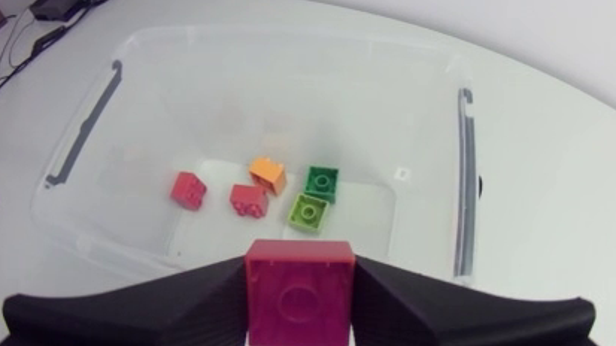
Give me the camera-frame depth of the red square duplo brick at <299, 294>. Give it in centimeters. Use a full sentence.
From the lens, the red square duplo brick at <299, 294> is about 9.0 cm away.
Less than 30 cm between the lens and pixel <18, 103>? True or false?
False.
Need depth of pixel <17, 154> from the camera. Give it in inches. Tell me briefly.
The range from the camera to pixel <17, 154> is 17.8 in.
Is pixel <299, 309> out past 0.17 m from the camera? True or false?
False.
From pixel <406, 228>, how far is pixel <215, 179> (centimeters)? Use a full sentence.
The segment joining pixel <406, 228> and pixel <215, 179> has a length of 21.7 cm.
